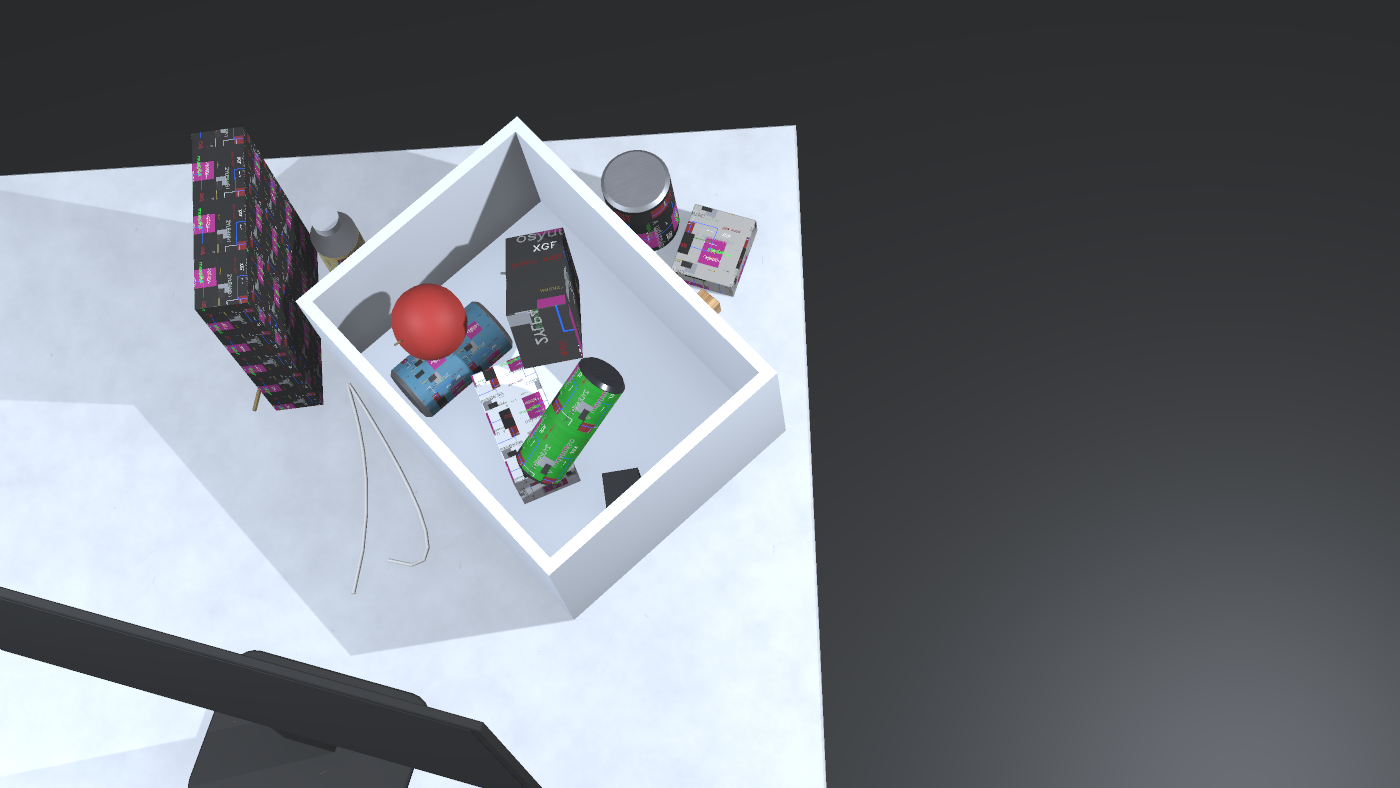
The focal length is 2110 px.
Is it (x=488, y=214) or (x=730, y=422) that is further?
(x=488, y=214)

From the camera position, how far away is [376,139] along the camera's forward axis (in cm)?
313.5

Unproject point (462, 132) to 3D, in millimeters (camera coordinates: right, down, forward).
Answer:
(-352, -388, 3126)

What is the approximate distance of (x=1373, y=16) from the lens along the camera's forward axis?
3.060 m

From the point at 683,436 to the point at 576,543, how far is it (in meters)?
0.251

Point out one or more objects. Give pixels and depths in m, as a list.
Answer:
- can (456,367): 2.230 m

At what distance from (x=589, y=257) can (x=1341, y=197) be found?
121.4cm

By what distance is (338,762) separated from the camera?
214.4cm

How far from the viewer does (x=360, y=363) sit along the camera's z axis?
83.53 inches

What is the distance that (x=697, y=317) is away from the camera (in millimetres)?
2130

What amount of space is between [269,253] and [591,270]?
14.38 inches

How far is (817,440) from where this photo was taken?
2.908 m

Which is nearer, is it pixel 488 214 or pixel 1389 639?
pixel 488 214

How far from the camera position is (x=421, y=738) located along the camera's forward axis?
177.5 cm

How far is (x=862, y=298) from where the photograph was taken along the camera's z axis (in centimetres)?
297.6

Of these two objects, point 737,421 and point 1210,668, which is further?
point 1210,668

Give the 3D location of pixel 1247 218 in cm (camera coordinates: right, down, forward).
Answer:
(77.0, -24.7, 296.7)

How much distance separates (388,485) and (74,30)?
53.08 inches
